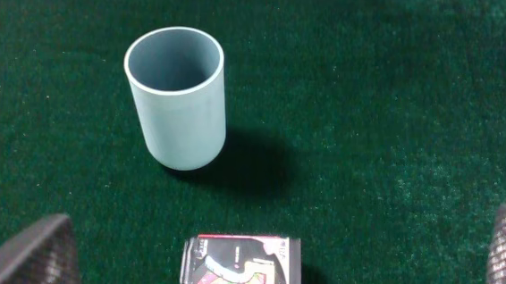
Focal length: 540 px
Looking at this picture, how long is the cup at column 177, row 109? Roughly is fine. about 4 inches
From this photo, how wide is the cup at column 177, row 109? Roughly is fine. about 3 inches
Distance of the black box at column 240, row 273 from the lens? Roughly is fine. about 14 inches
